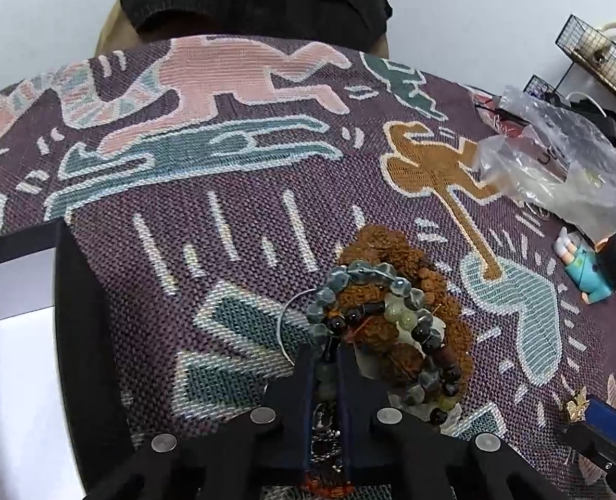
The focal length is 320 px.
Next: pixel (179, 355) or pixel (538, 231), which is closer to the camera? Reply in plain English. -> Pixel (179, 355) is in front.
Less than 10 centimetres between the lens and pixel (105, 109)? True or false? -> False
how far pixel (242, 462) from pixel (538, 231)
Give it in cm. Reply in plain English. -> Somewhere around 33.3 centimetres.
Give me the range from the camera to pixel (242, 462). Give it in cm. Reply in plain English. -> 5.8 centimetres, roughly.
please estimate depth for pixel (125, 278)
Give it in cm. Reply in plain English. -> 14.9 centimetres.
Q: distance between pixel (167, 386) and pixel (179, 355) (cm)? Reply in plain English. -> About 1.6 centimetres apart.
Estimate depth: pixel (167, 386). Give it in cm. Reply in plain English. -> 12.4 centimetres.
